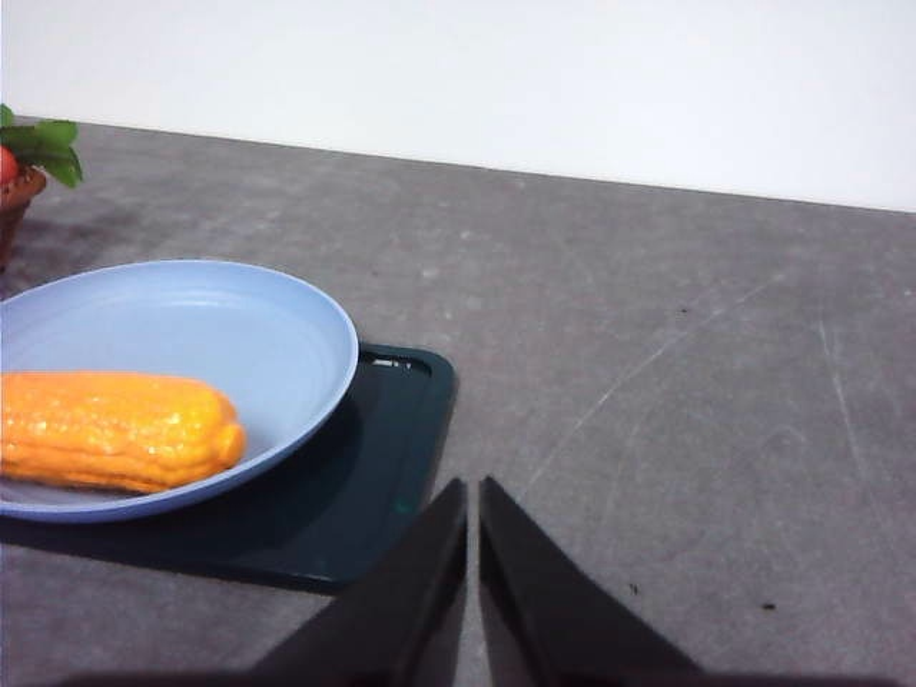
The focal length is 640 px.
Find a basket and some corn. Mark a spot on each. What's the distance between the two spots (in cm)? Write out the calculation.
Basket: at (17, 192), depth ≈ 39.5 cm
Corn: at (103, 430), depth ≈ 25.5 cm
Difference in the image plane ≈ 18.2 cm
Depth difference = 39.5 - 25.5 = 14.0 cm
Total distance = √(difference in the image plane² + depth difference²) = √(18.2² + 14.0²) = 23.0 cm
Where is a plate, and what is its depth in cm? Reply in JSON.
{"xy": [249, 329], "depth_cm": 38.5}
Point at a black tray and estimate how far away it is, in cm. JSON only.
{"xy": [309, 523], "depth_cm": 26.5}
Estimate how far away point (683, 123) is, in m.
0.64
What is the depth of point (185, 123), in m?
0.71
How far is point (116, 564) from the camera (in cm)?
24.7
